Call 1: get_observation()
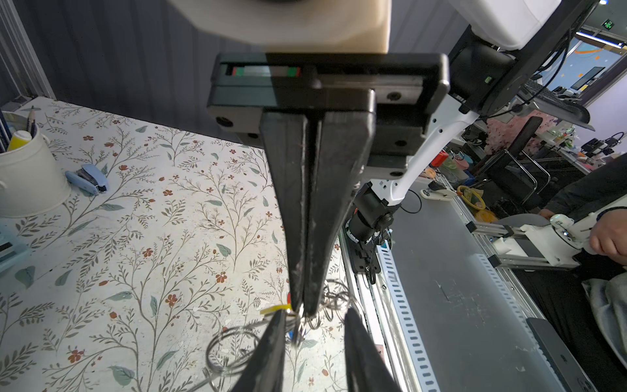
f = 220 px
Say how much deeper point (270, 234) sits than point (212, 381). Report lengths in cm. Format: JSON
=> {"value_cm": 18}
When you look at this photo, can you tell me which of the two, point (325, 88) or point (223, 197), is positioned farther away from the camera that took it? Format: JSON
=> {"value": "point (223, 197)"}
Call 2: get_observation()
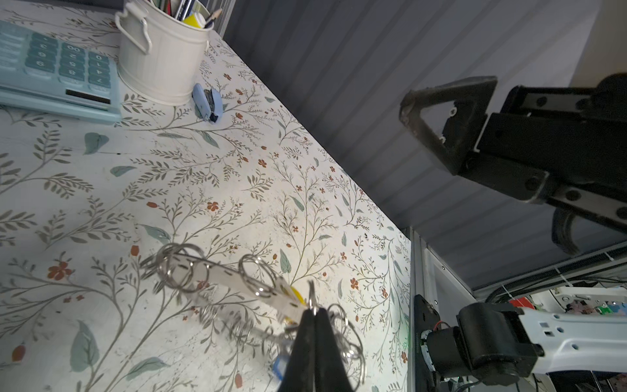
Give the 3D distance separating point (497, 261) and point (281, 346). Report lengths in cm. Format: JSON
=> {"value_cm": 64}
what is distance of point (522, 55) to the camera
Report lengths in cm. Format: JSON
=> {"value_cm": 40}
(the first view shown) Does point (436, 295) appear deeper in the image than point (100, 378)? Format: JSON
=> {"value": true}
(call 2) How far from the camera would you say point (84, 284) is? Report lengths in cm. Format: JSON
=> {"value_cm": 18}
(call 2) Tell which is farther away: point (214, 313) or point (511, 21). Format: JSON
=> {"value": "point (511, 21)"}
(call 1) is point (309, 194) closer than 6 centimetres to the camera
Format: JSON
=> {"value": false}
